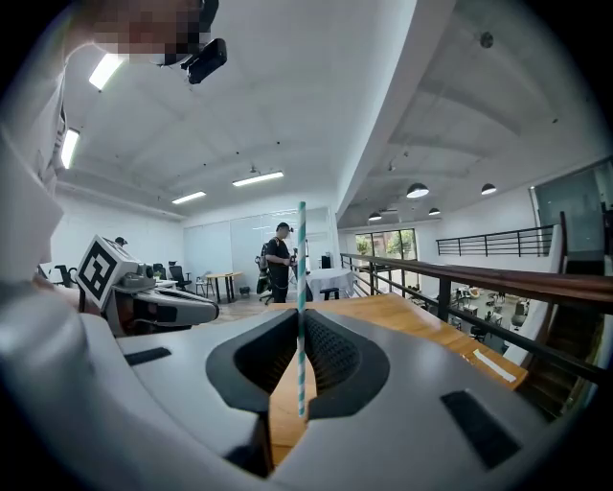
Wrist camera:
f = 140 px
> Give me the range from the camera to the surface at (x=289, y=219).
~413 centimetres
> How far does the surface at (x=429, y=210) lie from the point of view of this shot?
~529 centimetres
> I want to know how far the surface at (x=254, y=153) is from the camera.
~321 centimetres
